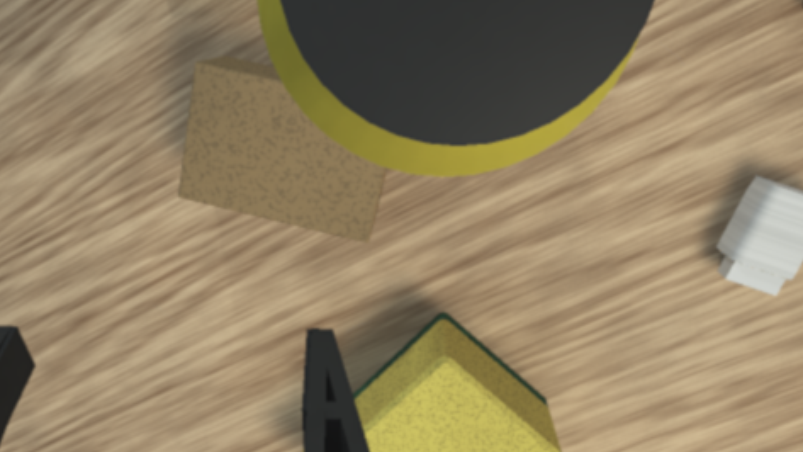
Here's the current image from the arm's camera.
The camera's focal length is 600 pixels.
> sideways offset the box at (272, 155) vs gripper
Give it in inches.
0.3 right
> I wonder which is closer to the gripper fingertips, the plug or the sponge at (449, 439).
sponge
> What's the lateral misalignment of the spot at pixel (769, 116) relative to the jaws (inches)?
7.9 right
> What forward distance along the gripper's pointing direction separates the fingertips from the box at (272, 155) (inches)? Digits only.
4.5
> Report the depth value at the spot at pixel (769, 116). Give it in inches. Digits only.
9.2
